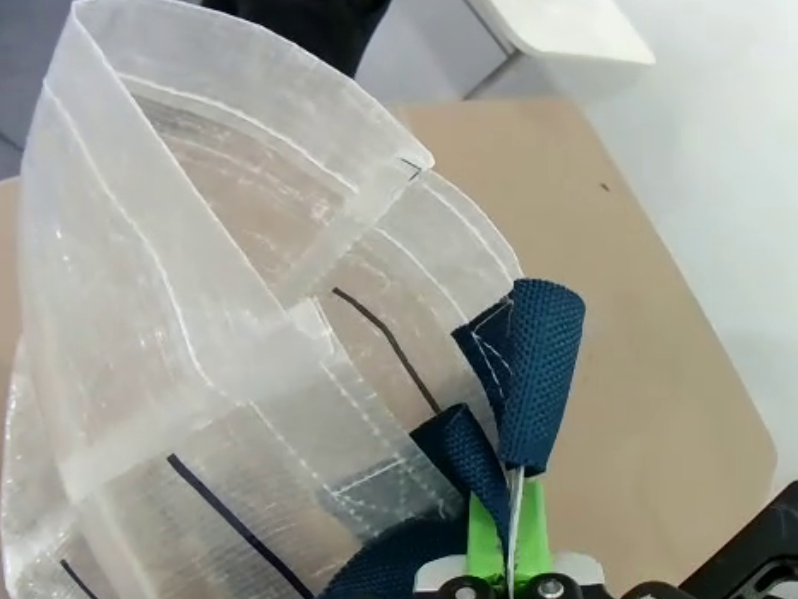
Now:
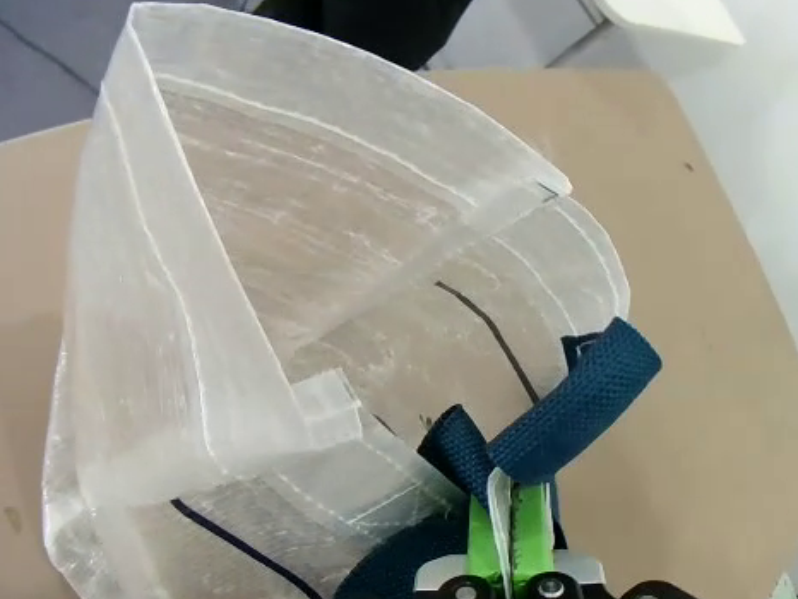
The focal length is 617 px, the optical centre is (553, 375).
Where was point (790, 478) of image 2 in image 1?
[730, 479]
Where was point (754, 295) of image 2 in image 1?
[678, 305]
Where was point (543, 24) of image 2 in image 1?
[457, 58]
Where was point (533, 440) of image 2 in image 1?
moved
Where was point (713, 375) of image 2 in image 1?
[644, 385]
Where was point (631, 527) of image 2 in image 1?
[576, 538]
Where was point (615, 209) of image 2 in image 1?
[535, 232]
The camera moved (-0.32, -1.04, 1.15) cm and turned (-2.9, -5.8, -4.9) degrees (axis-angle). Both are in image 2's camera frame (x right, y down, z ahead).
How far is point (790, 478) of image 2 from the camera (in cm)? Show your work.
Match in image 1: (730, 479)
Lens distortion: too large to triangulate
Estimated depth ≈ 68.3 cm
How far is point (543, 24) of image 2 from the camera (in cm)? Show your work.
Match in image 1: (457, 58)
Lens distortion: too large to triangulate
Estimated depth ≈ 144.1 cm
